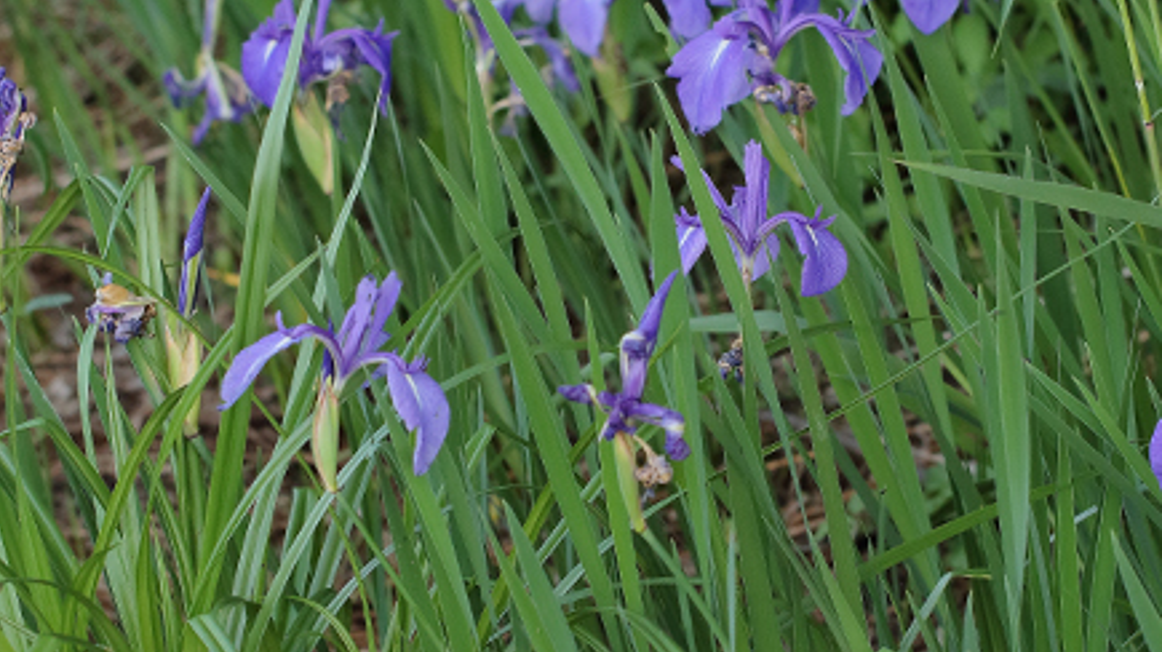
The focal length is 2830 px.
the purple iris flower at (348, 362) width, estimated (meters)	0.079
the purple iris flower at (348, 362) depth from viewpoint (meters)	1.065
